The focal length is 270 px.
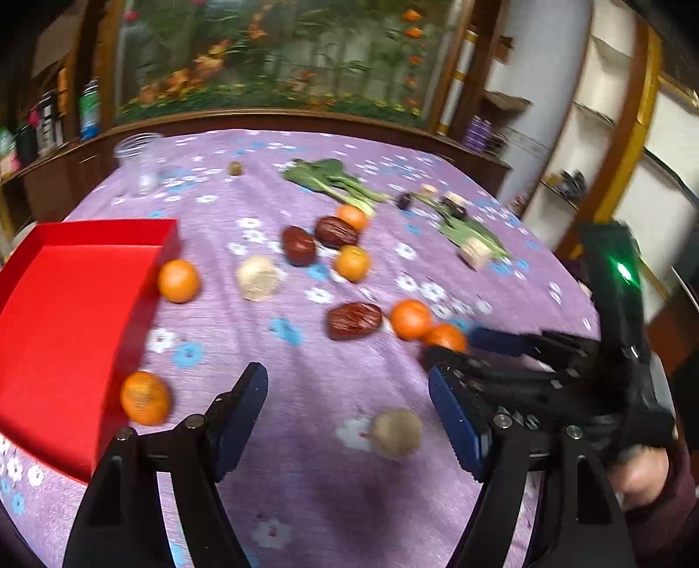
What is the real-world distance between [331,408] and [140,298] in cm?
15.6

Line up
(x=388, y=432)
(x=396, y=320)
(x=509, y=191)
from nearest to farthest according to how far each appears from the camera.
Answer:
(x=388, y=432)
(x=396, y=320)
(x=509, y=191)

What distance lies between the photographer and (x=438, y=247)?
0.331 m

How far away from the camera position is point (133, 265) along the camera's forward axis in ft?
0.647

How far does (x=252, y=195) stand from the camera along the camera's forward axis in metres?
0.331

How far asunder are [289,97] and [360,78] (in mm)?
390

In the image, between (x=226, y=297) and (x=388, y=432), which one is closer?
(x=388, y=432)

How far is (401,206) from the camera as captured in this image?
0.382m

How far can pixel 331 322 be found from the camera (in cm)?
18.6

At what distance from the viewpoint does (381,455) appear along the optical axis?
0.141 metres

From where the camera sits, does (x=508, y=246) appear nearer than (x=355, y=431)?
No

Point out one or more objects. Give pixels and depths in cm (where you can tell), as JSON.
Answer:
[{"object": "red tray", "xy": [66, 315]}, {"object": "beige root chunk", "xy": [396, 433], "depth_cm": 13.7}, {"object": "orange", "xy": [446, 337], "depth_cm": 18.9}]

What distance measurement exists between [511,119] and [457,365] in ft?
6.513

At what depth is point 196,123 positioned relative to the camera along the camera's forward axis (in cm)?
92.1

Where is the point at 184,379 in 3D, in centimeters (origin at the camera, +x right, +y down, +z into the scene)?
(-10.9, 5.6, 14.8)

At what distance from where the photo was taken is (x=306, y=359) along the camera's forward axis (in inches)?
7.13

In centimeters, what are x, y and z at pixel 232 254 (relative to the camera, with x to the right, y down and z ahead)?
(-11.3, -3.9, 24.3)

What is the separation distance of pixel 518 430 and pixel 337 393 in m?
0.123
